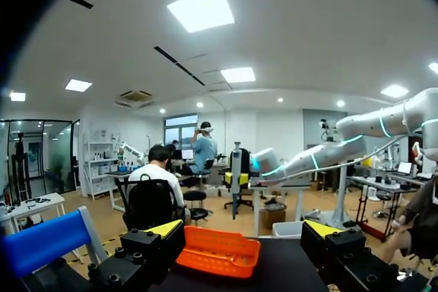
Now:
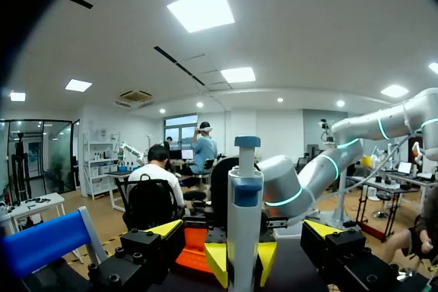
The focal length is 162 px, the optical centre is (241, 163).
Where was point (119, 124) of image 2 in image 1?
[119, 124]
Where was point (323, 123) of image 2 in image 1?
[323, 123]
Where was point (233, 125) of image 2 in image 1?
[233, 125]
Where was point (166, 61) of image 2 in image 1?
[167, 62]
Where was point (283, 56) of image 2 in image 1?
[283, 56]
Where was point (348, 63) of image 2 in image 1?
[348, 63]
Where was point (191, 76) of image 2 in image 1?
[191, 76]
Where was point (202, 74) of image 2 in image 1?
[202, 74]
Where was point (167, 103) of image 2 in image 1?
[167, 103]
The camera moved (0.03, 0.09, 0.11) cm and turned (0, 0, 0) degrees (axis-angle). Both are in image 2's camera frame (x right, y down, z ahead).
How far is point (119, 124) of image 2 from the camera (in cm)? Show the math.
Same point in image 1: (119, 124)
Lens distortion: too large to triangulate
Depth: about 382.5 cm
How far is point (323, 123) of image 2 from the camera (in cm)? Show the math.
Same point in image 1: (323, 123)
Lens distortion: too large to triangulate
Depth: about 196.6 cm
